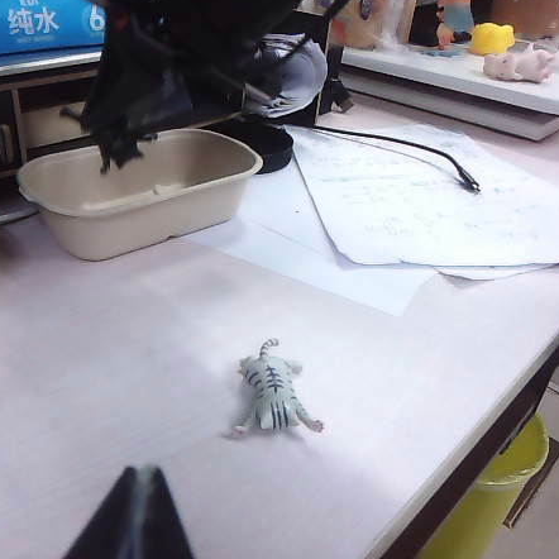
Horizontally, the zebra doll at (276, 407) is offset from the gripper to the right.
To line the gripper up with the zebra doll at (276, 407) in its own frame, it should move 4 centimetres to the right and 12 centimetres down.
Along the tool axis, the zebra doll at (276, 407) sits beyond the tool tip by 15 centimetres.
